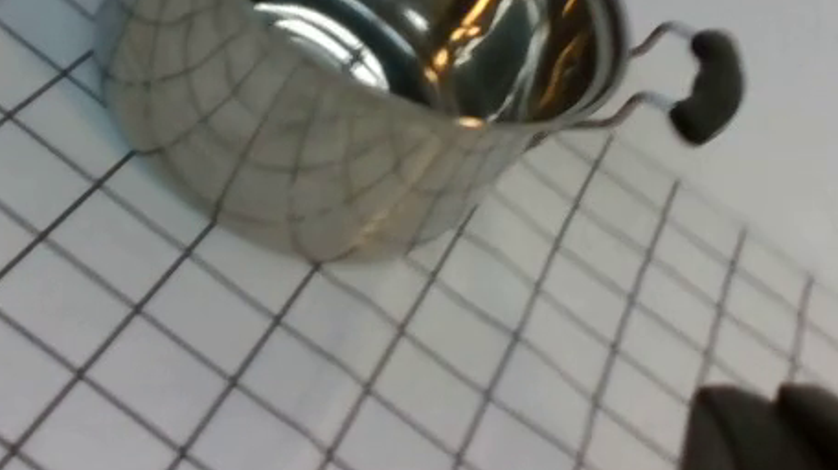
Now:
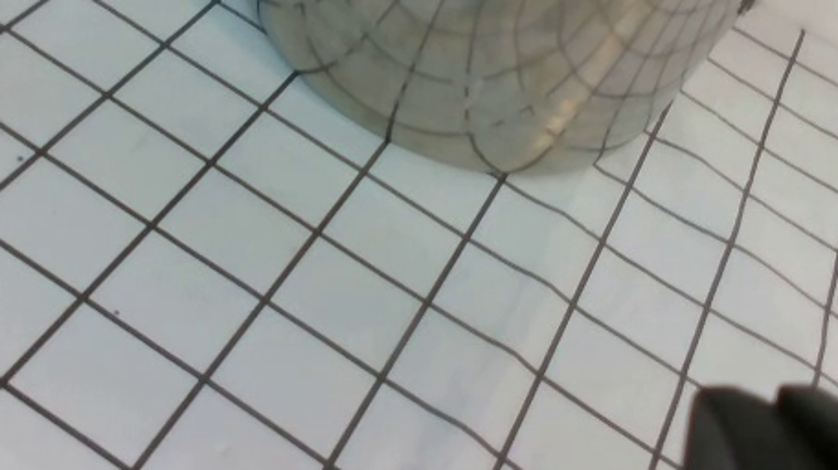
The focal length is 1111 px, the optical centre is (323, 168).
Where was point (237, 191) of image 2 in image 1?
[64, 266]
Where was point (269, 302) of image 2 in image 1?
[83, 376]
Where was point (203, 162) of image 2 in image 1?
[33, 235]
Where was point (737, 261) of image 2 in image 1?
[520, 353]
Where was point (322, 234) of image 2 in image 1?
[141, 311]
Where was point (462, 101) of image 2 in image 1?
[284, 197]
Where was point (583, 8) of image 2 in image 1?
[393, 133]
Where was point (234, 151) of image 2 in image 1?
[65, 226]
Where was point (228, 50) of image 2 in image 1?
[72, 124]
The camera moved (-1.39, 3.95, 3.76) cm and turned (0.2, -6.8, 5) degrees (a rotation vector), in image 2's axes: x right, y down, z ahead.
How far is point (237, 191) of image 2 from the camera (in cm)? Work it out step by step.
Same point in image 1: (64, 266)
Lens distortion: small
Without the rotation = (64, 266) rotated by (-0.2, 6.8, -5) degrees = (209, 284)
Shift in y = 284 - 191 = 93 px
Pixels from centre = 284 - 168 = 116 px
Depth = (focal length · move down - pixels from centre · move ahead) / shift = (1111 · 3.95 - 116 · 3.76) / 93 = (4388.45 - 436.16) / 93 = 3952.29 / 93 = 42.5 cm
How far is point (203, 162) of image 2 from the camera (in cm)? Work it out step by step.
Same point in image 1: (33, 235)
Lens distortion: small
Without the rotation = (33, 235) rotated by (-0.2, 6.8, -5) degrees = (177, 256)
Shift in y = 256 - 162 = 94 px
Pixels from centre = 256 - 168 = 88 px
Depth = (focal length · move down - pixels from centre · move ahead) / shift = (1111 · 3.95 - 88 · 3.76) / 94 = (4388.45 - 330.88) / 94 = 4057.57 / 94 = 43.2 cm
